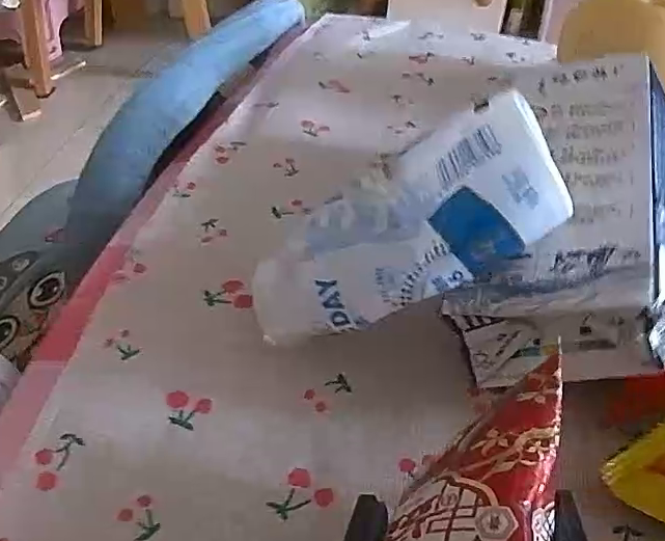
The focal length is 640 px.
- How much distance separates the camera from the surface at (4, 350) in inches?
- 17.7 in
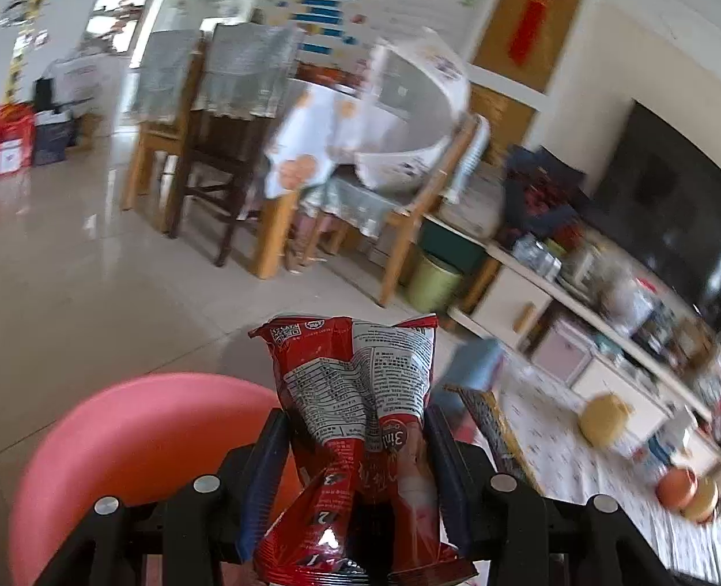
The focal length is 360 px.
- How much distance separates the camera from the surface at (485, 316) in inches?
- 58.0 in
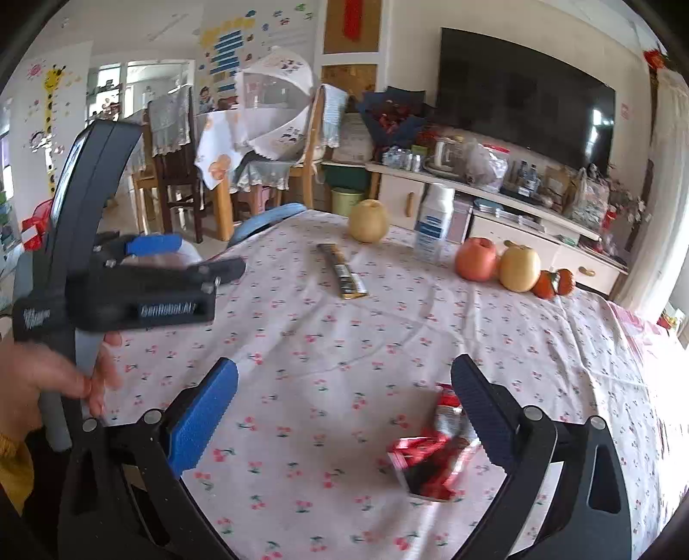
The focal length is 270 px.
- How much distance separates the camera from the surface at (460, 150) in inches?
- 50.0 in
